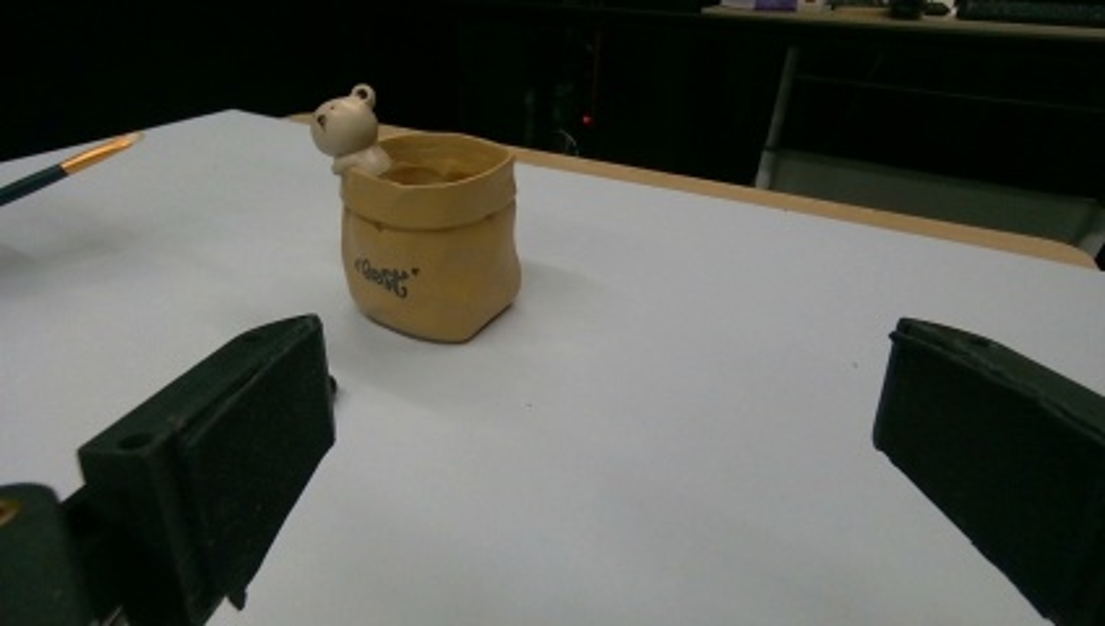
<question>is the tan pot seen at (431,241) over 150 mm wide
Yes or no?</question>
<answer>no</answer>
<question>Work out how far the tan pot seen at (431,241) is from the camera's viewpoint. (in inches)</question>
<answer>9.1 in</answer>
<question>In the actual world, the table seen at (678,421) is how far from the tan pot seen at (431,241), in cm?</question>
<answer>12.2 cm</answer>
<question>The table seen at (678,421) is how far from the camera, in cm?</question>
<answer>21.9 cm</answer>
